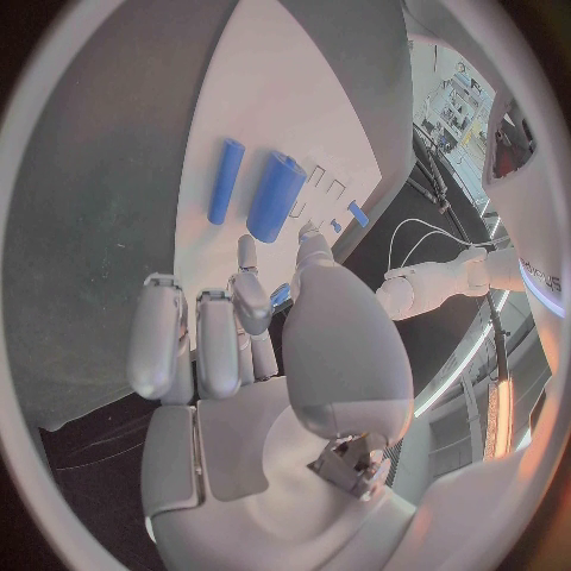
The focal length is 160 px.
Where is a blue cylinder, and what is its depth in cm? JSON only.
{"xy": [282, 181], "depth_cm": 11.2}
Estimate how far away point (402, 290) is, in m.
0.351
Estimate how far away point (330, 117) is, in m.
0.117
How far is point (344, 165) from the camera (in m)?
0.186
